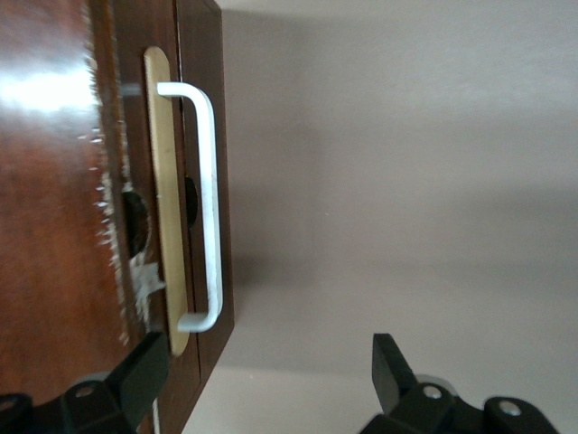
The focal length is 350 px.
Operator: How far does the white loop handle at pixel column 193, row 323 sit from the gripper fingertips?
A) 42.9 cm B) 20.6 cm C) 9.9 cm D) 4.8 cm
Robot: C) 9.9 cm
